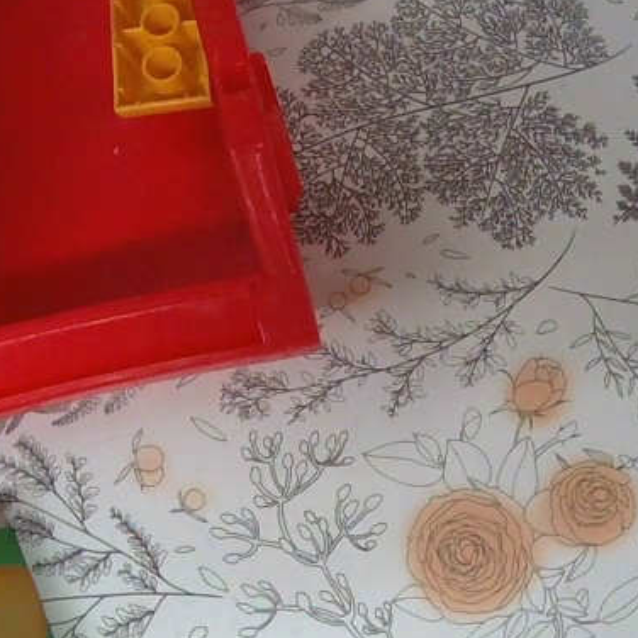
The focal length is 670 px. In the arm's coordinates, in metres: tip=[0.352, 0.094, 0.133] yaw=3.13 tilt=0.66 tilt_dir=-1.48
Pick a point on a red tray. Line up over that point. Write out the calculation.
Red tray: at (19, 211)
Spot straight below the gripper: (397, 537)
Gap right in the picture ≈ -0.129 m
Gap up in the picture ≈ 0.112 m
Picture right, in the arm's axes = (cos(yaw), sin(yaw)) = (cos(3.13), sin(3.13)) = (-1.000, 0.012)
Picture up, in the arm's axes = (-sin(yaw), cos(yaw)) = (-0.012, -1.000)
Move = gap right · picture right + gap up · picture up = -0.129 · (-1.000, 0.012) + 0.112 · (-0.012, -1.000) = (0.128, -0.114) m
Target = tip + move = (0.352, 0.094) + (0.128, -0.114) = (0.480, -0.020) m
Distance to move = √(0.128² + (-0.114)²) = 0.171 m
Lined up before moving (within 0.02 m)? 0.171 ≥ 0.02, so no
